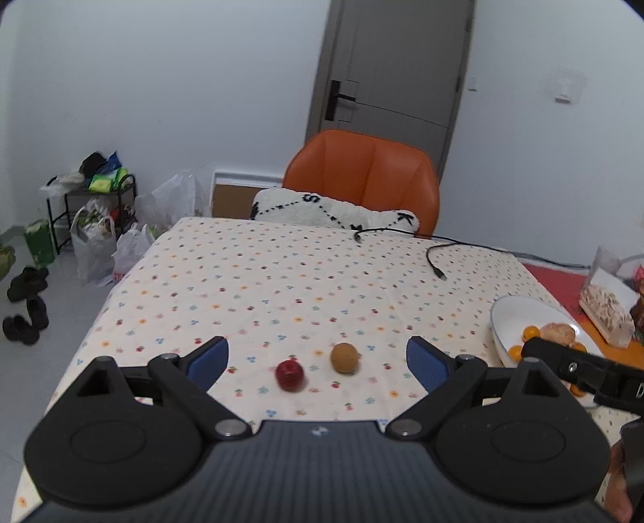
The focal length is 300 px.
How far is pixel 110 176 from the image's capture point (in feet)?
4.37

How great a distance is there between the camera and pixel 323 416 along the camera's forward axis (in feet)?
0.69

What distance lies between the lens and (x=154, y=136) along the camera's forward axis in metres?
1.41

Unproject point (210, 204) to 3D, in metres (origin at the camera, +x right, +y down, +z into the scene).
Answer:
(-0.611, -0.362, 1.573)

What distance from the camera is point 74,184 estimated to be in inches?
49.78

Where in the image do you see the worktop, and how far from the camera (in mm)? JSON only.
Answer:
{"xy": [282, 278], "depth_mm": 372}

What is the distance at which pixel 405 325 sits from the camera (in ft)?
1.07

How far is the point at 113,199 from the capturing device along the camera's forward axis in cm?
136.5

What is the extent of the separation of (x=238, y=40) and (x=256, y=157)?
2.289 ft

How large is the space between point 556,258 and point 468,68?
1270 mm

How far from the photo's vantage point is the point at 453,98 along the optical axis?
148.0 cm

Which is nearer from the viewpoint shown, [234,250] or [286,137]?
[234,250]

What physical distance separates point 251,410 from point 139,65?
1.85 meters

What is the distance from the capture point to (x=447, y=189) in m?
1.66

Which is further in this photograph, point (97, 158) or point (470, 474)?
point (97, 158)

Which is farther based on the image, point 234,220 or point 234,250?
point 234,220

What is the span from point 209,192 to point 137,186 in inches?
19.41

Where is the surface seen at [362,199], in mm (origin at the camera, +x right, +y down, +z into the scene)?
(135, -220, 919)
